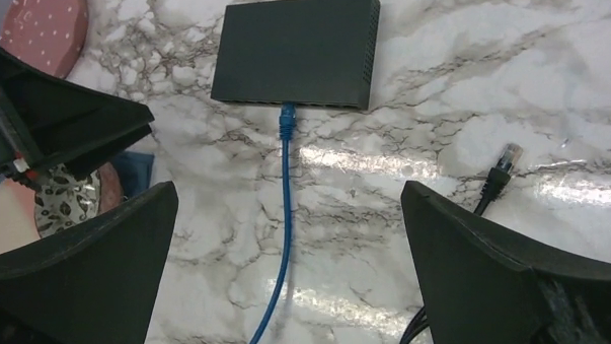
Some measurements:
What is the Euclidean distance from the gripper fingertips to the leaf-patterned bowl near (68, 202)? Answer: 428 mm
